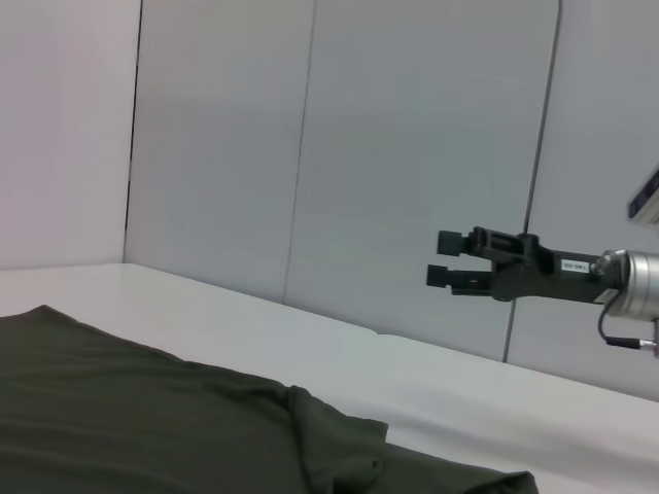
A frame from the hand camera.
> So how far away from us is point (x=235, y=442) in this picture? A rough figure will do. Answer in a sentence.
Point (x=235, y=442) appears at a camera distance of 52 cm.
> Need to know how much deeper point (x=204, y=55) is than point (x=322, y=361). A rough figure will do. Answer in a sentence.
The depth of point (x=204, y=55) minus the depth of point (x=322, y=361) comes out to 33 cm.
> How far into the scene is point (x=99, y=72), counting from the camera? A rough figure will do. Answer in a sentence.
Point (x=99, y=72) lies at roughly 112 cm from the camera.
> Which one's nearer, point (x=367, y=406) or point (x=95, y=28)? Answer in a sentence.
The nearer to the camera, of point (x=367, y=406) and point (x=95, y=28), is point (x=367, y=406).
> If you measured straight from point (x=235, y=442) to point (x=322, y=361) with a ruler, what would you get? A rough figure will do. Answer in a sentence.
A straight line from point (x=235, y=442) to point (x=322, y=361) would be 26 cm long.
